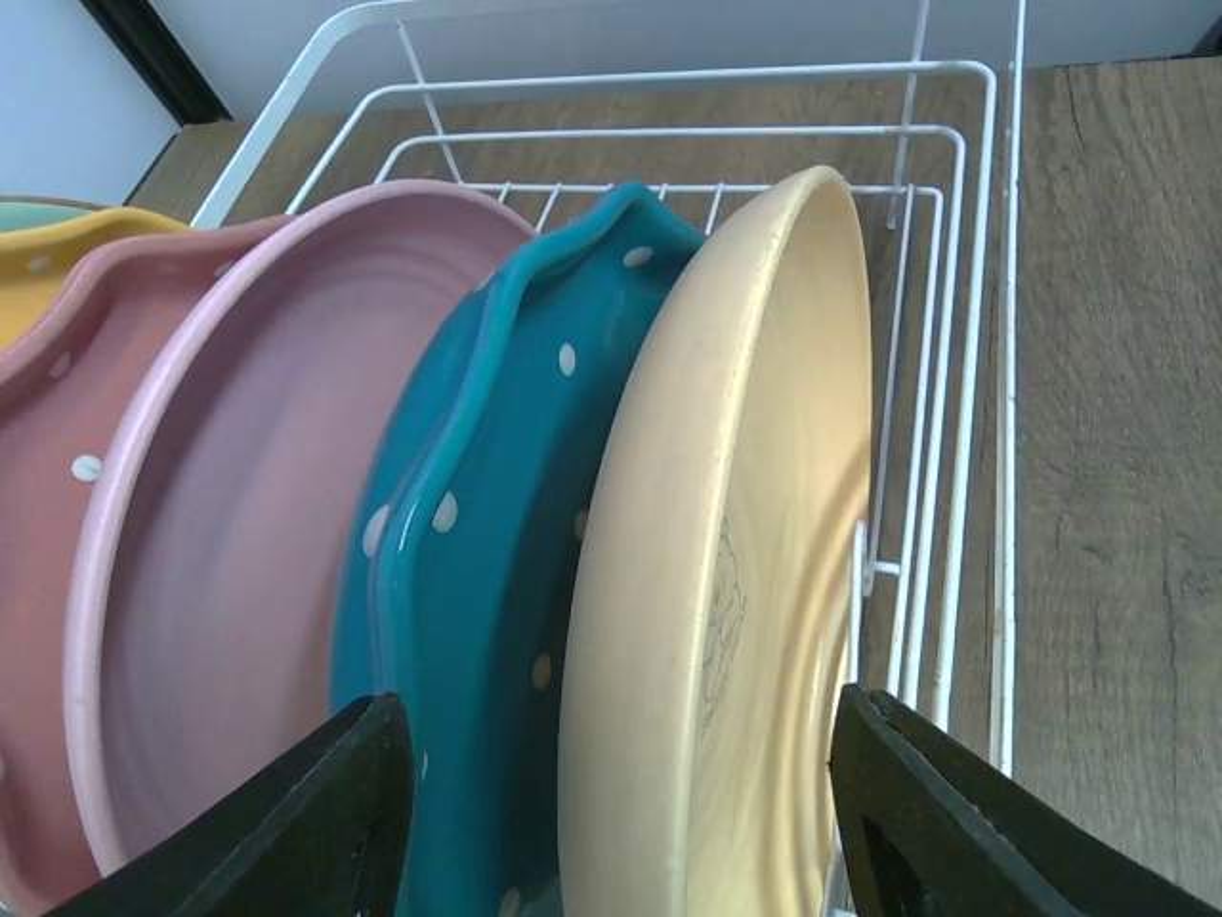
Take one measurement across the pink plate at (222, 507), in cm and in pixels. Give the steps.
Real size ~ 13.3 cm
Edge pixels: (97, 864), (387, 185)
Apparent size = sqrt((387 - 97)**2 + (864 - 185)**2) = 738 px
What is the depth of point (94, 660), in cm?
11.1
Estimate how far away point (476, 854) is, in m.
0.136
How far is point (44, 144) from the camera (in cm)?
52.2
